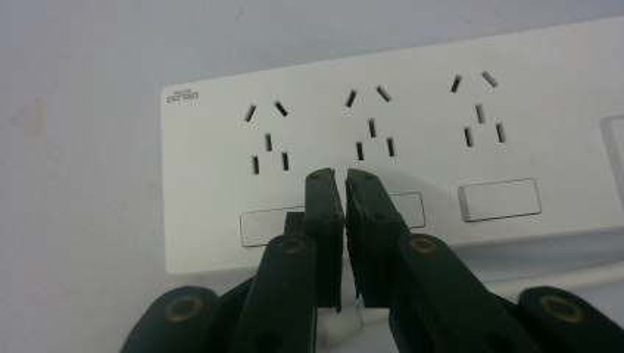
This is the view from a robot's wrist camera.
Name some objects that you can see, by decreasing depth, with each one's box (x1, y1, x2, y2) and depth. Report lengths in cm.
white power strip: [160, 18, 624, 274], 12.6 cm
white power cable: [316, 262, 624, 346], 12.4 cm

